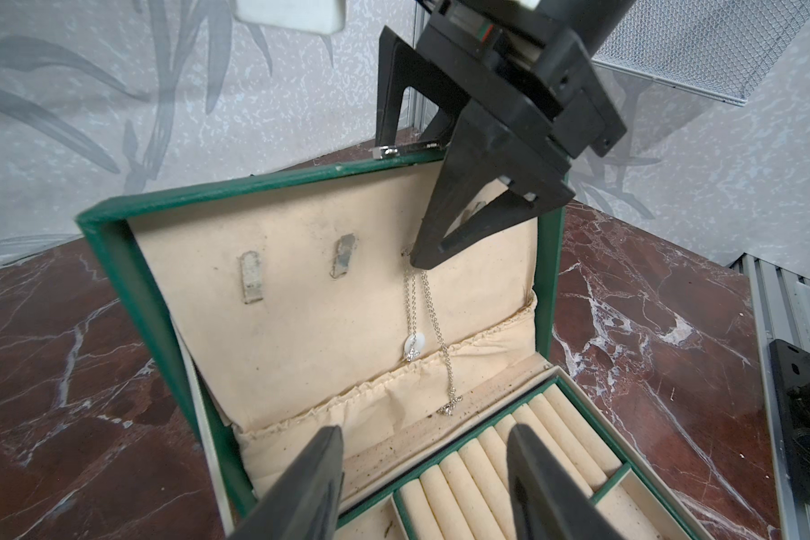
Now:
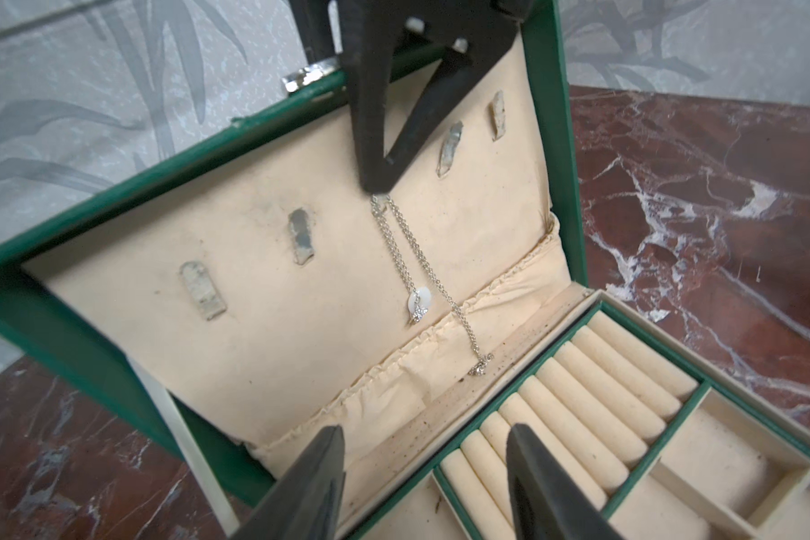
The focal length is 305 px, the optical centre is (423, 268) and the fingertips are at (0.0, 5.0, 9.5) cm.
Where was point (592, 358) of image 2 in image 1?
[543, 423]
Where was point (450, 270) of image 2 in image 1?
[445, 315]
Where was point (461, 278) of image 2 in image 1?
[452, 324]
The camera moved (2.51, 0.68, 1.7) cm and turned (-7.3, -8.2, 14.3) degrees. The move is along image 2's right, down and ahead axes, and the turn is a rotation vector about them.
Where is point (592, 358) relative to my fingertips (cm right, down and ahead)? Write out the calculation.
In image 1: (543, 423)
Lens distortion: small, but non-square pixels can throw off triangulation
Depth ≈ 19.3 cm
Right of the camera ≈ 10.8 cm
Down from the camera ≈ 5.3 cm
From the fingertips = (right, down, depth) − fingertips = (10.8, 5.3, 19.3) − (0.0, 5.0, 9.5) = (10.8, 0.3, 9.8) cm
Between the fingers? no
